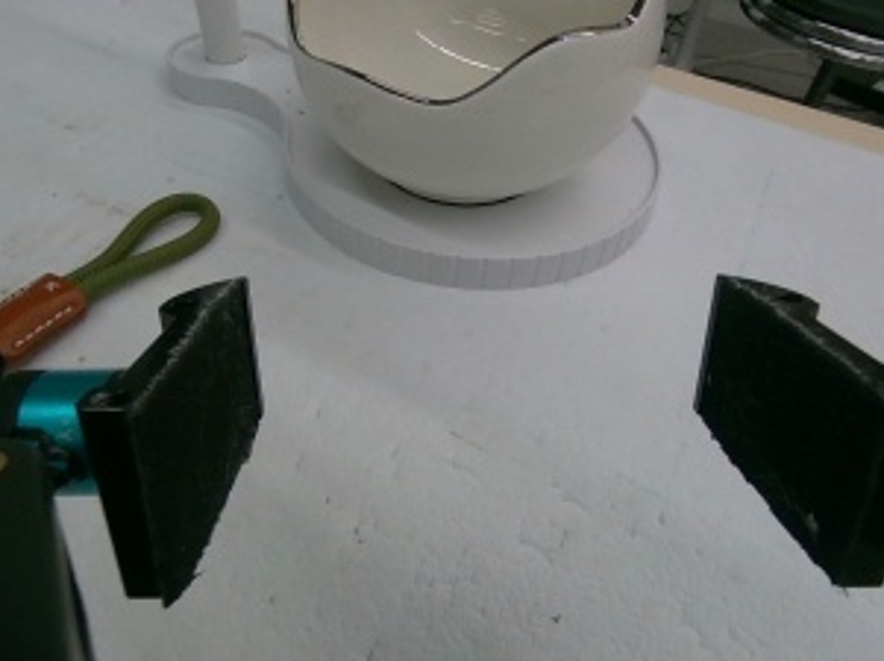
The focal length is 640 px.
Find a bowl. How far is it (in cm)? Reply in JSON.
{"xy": [474, 95], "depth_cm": 19.0}
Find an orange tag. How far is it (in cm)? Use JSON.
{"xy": [45, 306], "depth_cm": 20.8}
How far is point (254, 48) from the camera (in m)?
0.336
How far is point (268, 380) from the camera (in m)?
0.207
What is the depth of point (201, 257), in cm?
24.5
